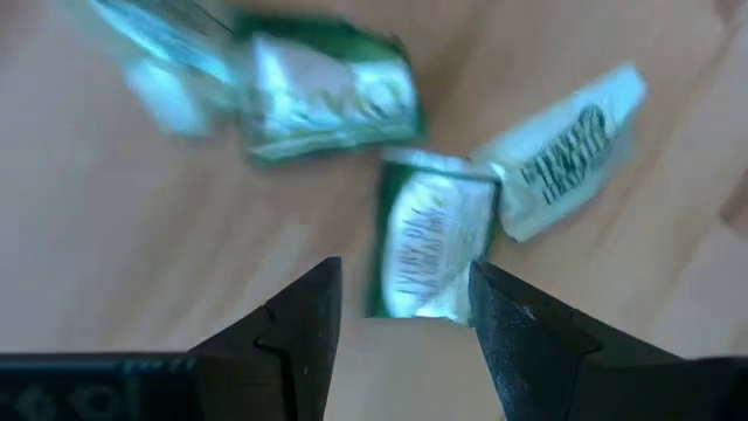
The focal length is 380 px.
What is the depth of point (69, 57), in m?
0.095
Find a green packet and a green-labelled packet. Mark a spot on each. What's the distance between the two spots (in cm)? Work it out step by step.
Green packet: pixel (437, 192), depth: about 11.8 cm
Green-labelled packet: pixel (329, 94), depth: about 10.4 cm
Offset in the image plane: about 4.2 cm
Depth offset = 11.8 - 10.4 = 1.4 cm
Total distance = sqrt(offset in the image plane^2 + depth offset^2) = sqrt(4.2^2 + 1.4^2) = 4.4 cm
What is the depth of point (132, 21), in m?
0.093
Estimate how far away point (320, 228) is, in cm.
11.5
